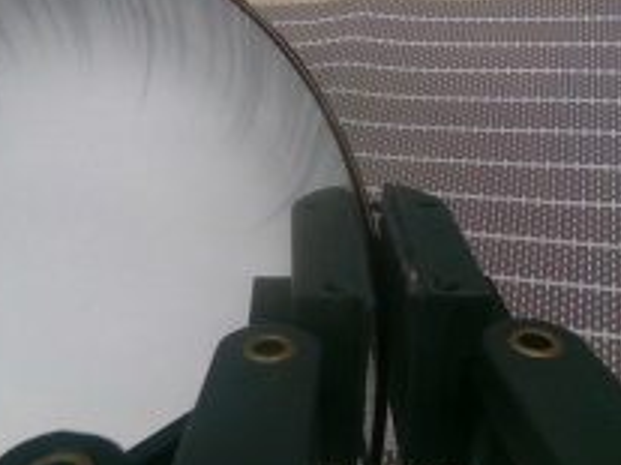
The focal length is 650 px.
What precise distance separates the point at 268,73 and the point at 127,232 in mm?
58

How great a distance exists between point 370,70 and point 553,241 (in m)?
0.09

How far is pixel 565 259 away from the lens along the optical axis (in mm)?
176

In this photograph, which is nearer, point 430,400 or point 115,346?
point 430,400

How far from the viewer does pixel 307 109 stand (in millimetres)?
131

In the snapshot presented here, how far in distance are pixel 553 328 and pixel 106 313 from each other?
0.398 ft

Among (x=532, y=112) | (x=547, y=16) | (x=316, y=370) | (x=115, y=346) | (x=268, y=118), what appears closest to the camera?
(x=316, y=370)

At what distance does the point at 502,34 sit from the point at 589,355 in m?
0.18

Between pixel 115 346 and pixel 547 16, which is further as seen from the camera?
pixel 547 16

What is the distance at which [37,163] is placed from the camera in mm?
171

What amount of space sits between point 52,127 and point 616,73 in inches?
6.71

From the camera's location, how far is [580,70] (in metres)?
0.21

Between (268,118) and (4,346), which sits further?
(4,346)

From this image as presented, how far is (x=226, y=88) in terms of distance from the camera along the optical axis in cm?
14.8

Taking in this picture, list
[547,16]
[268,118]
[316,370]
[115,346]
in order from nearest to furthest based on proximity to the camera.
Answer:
[316,370] → [268,118] → [115,346] → [547,16]

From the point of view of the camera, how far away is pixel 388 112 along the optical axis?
218mm

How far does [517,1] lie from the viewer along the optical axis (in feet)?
0.76

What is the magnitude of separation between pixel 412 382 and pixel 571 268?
0.11m

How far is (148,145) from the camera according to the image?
0.536ft

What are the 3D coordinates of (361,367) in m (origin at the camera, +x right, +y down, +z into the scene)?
(0.006, 0.016, 0.077)

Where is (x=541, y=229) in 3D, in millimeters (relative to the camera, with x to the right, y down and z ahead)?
(64, -1, 182)

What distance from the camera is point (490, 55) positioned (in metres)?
0.22

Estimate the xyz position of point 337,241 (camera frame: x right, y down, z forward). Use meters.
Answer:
(0.004, 0.001, 0.089)
